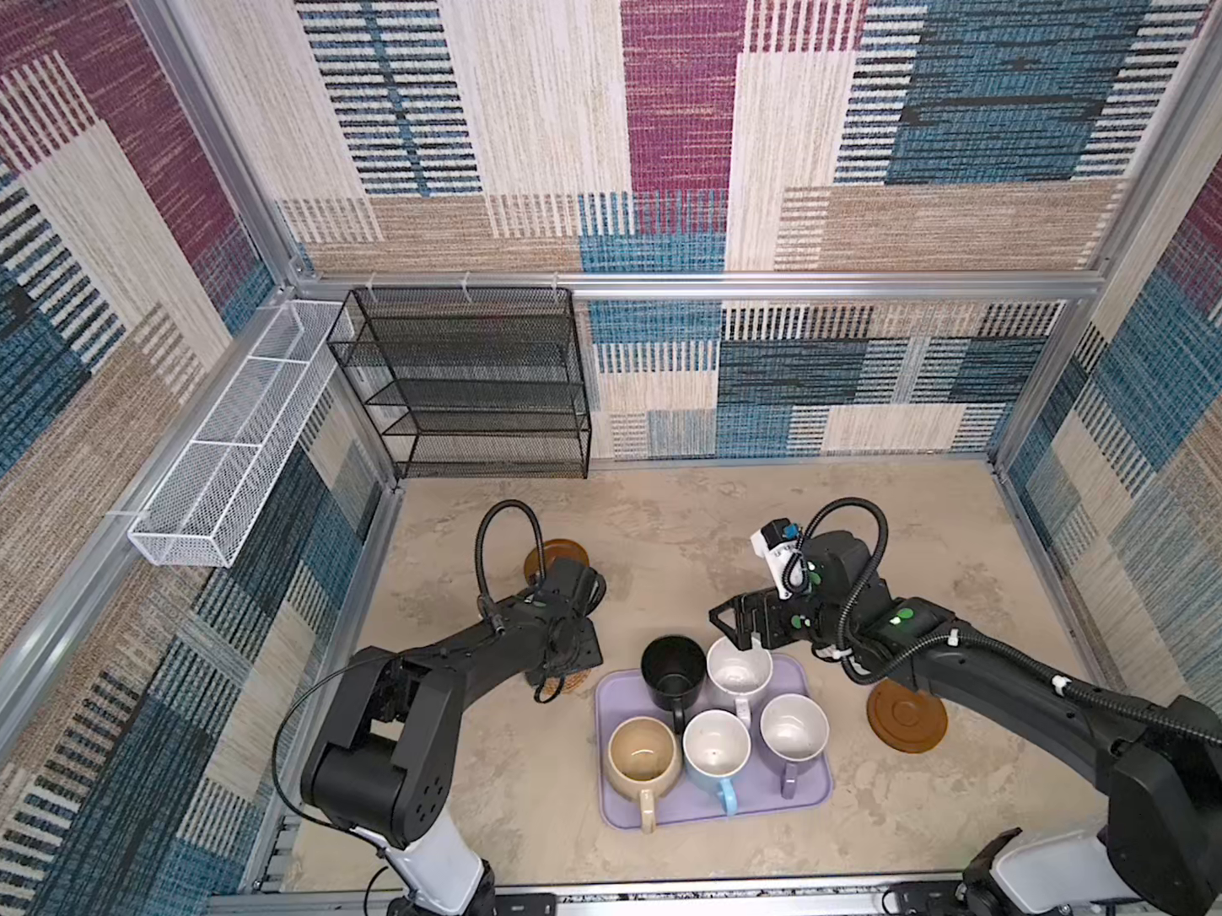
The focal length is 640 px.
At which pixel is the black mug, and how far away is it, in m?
(672, 666), 0.893 m
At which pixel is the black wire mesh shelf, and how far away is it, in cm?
(456, 382), 112.1 cm
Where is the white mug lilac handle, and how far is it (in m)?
(794, 729), 0.881 m
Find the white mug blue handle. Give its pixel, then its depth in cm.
(717, 744), 87.0 cm
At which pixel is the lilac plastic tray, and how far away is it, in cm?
(715, 741), 87.1 cm
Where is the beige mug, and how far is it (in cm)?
(643, 753), 86.9 cm
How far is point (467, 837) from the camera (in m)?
0.816
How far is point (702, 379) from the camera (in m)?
1.128
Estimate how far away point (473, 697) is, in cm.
56.6
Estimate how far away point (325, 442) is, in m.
1.056
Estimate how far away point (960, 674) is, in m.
0.558
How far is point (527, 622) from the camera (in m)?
0.658
